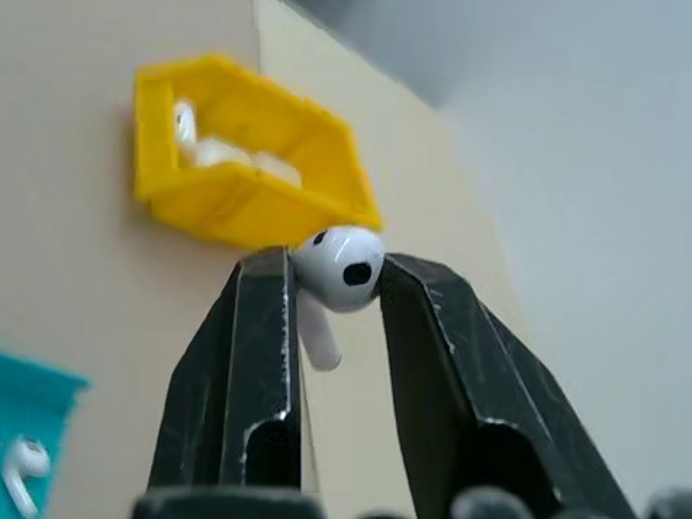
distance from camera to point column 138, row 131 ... 36.3 cm
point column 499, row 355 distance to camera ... 6.7 cm
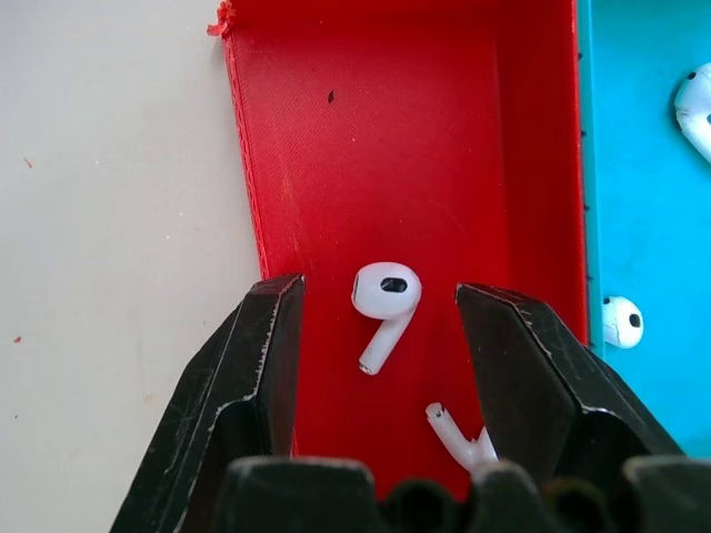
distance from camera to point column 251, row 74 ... 11.0 cm
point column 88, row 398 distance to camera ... 11.7 cm
